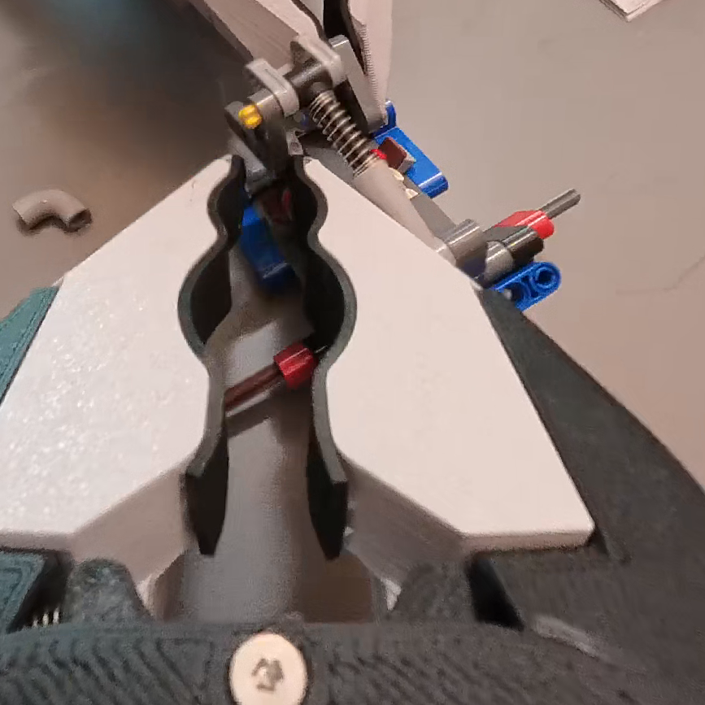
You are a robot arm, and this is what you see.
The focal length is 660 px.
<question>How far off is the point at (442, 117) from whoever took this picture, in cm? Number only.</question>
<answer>20</answer>
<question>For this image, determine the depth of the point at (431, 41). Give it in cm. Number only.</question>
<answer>21</answer>
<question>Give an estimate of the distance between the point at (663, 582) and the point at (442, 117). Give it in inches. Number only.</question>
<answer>6</answer>
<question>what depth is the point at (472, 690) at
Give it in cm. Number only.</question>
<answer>6</answer>
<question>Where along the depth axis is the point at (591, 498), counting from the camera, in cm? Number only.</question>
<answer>7</answer>
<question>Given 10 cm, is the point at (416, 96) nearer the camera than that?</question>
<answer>No</answer>
